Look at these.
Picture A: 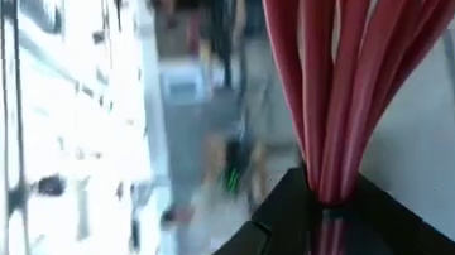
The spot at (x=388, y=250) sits six centimetres from the camera.
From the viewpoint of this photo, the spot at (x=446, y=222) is sixty-six centimetres away.
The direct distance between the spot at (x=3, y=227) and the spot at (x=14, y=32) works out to one hundred twenty-six centimetres.
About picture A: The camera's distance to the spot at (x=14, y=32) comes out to two hundred ninety-four centimetres.
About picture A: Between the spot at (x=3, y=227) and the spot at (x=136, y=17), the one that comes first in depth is the spot at (x=3, y=227).
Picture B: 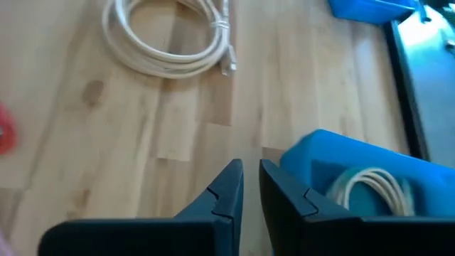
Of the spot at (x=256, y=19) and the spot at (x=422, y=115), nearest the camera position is the spot at (x=256, y=19).
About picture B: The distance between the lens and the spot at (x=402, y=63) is forty-four centimetres.
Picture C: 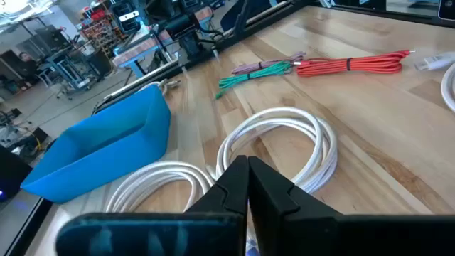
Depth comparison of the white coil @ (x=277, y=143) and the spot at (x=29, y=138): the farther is the spot at (x=29, y=138).
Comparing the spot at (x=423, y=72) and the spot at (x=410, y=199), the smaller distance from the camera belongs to the spot at (x=410, y=199).
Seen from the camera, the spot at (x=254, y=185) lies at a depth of nine centimetres.
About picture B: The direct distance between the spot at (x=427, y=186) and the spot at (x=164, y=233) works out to forty-two centimetres.
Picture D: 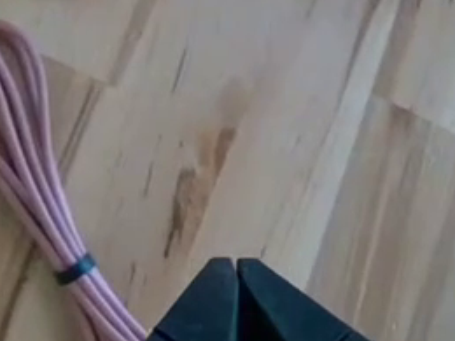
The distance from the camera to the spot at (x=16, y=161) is seventeen centimetres.
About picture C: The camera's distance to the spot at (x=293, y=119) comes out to thirty centimetres.
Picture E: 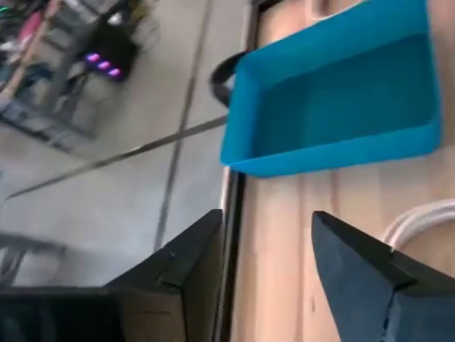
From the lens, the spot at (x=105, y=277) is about two hundred twenty centimetres away.
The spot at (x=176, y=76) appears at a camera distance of two hundred sixty-nine centimetres.
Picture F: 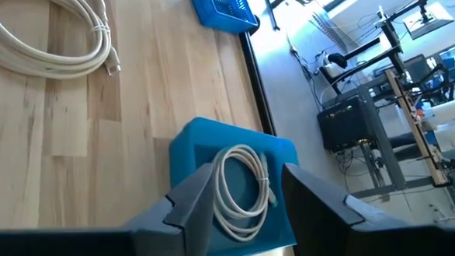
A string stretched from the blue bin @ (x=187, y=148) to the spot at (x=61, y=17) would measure twenty-five centimetres.
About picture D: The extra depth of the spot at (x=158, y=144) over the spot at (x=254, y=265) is nine centimetres.
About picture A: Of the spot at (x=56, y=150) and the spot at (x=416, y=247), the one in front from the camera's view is the spot at (x=416, y=247).
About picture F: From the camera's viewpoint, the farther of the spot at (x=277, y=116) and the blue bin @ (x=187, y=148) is the spot at (x=277, y=116).
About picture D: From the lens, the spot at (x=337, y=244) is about twenty-one centimetres away.
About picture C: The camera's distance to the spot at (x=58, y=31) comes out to four hundred thirty-two centimetres.
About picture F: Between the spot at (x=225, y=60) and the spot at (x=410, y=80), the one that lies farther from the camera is the spot at (x=410, y=80).
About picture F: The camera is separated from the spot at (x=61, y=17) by thirty-four centimetres.
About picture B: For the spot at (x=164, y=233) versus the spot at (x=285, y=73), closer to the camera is the spot at (x=164, y=233).
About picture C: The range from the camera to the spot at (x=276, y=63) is forty-five centimetres.
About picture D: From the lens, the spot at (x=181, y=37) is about twenty centimetres away.
